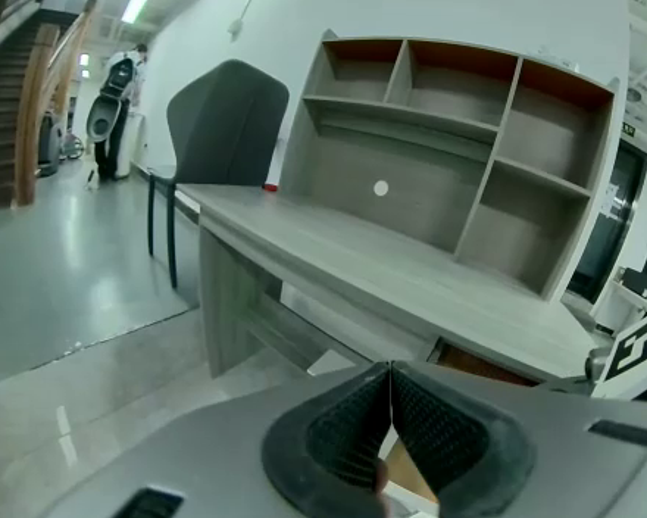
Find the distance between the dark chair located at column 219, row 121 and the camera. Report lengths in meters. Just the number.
0.624

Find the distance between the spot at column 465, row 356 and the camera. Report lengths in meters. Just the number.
0.308

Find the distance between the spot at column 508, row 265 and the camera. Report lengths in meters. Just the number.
0.478

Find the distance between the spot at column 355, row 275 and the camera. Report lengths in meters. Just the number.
0.298

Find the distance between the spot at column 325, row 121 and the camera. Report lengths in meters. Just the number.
0.746

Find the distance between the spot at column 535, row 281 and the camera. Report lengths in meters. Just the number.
0.428

